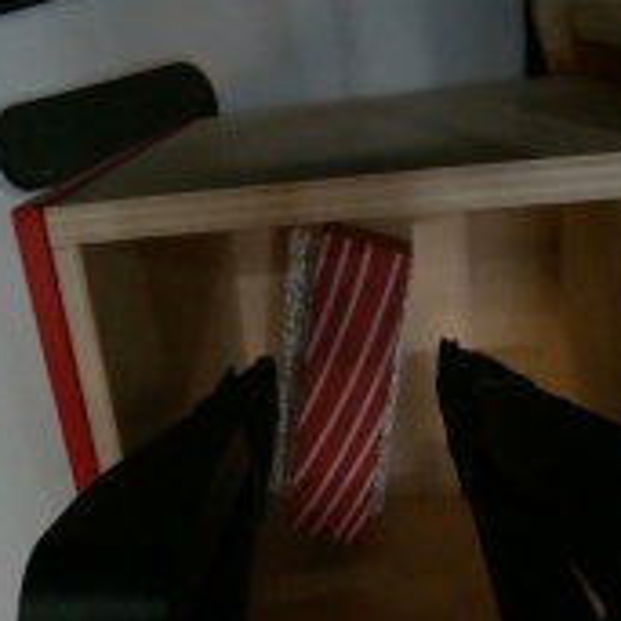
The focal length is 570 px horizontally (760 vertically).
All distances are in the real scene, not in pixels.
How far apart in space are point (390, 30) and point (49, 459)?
0.601 feet

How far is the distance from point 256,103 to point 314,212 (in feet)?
0.321

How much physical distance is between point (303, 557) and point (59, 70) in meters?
0.151

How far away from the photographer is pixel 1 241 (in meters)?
0.215

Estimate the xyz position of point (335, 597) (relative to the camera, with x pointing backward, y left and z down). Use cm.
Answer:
(-18.3, -0.8, 6.9)

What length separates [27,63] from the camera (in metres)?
0.198

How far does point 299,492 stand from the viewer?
186 mm

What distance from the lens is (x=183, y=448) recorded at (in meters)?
0.098

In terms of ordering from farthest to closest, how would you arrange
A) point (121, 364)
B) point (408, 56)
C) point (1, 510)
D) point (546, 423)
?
point (1, 510)
point (408, 56)
point (121, 364)
point (546, 423)

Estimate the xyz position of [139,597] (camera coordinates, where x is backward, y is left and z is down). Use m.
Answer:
(-0.071, 0.021, 0.027)

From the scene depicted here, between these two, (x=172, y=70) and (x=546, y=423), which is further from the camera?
(x=172, y=70)

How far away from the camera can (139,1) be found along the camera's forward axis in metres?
0.188

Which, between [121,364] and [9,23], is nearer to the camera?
[121,364]

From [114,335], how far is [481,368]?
79mm

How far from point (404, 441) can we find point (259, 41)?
11.7 centimetres

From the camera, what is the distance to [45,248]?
0.112 meters

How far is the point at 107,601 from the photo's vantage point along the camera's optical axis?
71mm

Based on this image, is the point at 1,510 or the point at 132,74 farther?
the point at 1,510

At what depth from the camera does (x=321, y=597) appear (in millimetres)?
183

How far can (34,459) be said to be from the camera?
0.238 metres

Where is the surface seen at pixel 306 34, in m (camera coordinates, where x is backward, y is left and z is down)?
(-0.185, 0.001, -0.067)

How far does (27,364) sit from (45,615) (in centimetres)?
17.5

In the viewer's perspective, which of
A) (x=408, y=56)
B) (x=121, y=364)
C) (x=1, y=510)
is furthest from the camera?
(x=1, y=510)
